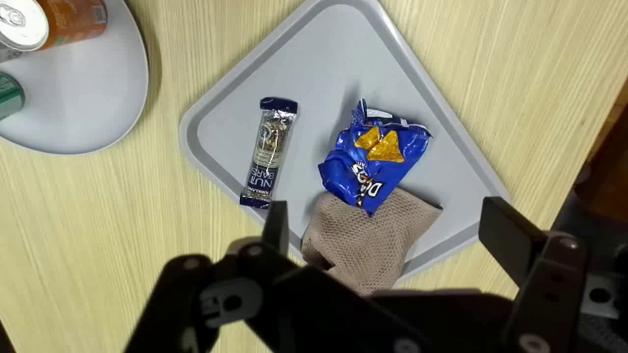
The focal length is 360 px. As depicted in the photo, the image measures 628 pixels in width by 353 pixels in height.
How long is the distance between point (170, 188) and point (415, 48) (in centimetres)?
37.9

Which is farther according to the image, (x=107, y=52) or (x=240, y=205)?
(x=240, y=205)

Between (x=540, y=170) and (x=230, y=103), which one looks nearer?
(x=230, y=103)

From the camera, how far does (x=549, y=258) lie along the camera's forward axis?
0.099 metres

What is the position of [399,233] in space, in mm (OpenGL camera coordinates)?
(115, -85, -502)

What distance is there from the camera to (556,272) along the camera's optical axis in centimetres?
9.1

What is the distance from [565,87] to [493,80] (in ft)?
0.300

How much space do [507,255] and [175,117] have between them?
0.429 meters

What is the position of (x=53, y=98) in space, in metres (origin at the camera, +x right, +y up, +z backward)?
(-0.331, 0.092, -0.449)

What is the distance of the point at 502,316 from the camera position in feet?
0.278

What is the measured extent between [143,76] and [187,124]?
7.4cm

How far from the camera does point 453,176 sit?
1.647ft

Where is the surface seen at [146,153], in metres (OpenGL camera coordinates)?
(-0.234, 0.026, -0.490)

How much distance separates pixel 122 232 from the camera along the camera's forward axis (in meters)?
0.555

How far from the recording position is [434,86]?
0.425m

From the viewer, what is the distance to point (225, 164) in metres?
0.494

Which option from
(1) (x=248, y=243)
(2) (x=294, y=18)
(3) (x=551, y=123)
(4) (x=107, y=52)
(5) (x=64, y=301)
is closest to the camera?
(1) (x=248, y=243)

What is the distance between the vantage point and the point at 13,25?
1.025 ft

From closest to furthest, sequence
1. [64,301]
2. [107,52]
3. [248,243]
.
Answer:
[248,243]
[107,52]
[64,301]

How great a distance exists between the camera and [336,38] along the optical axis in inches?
16.30

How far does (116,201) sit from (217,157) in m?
0.176

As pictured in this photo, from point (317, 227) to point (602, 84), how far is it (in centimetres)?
40.0

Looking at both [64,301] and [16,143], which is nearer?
[16,143]
